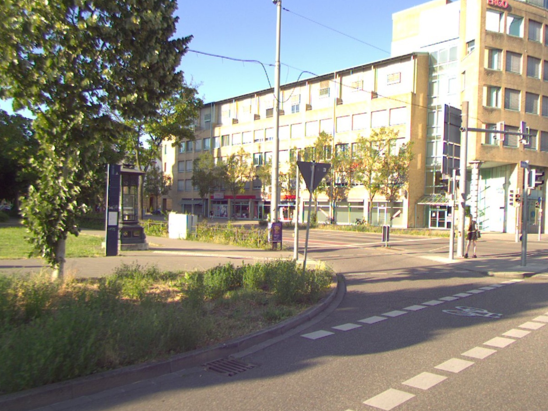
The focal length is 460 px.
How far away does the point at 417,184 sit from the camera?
54422 mm

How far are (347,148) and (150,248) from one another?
151 ft

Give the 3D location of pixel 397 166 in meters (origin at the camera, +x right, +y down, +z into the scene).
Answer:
(13.88, -4.15, 51.68)

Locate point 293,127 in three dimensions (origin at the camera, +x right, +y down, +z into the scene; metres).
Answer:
(2.90, -10.87, 66.90)

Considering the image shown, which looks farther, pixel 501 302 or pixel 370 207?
pixel 370 207

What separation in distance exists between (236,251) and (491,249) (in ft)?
41.4

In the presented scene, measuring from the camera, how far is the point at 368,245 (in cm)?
2493

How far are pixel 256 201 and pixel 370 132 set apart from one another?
75.1 ft

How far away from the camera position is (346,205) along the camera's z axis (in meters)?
63.3

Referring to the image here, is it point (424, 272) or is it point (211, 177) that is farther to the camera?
point (211, 177)

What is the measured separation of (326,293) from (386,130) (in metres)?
44.0

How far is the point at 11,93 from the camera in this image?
23.4ft

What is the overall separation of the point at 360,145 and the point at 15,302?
4752cm

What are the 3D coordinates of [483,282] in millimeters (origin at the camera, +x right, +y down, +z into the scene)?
(5237, 1841, 11388)

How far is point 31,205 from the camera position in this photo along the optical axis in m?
7.36

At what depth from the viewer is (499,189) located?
49.2m

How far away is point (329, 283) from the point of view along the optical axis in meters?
9.55

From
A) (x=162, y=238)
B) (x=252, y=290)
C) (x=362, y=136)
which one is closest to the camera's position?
(x=252, y=290)

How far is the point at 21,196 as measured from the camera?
7.56m

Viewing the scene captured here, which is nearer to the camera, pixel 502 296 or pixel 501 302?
pixel 501 302

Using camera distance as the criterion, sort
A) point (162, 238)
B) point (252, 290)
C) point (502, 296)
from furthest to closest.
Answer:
point (162, 238) > point (502, 296) > point (252, 290)

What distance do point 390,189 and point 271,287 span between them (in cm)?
4906

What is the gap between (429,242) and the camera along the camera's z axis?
26.7 meters
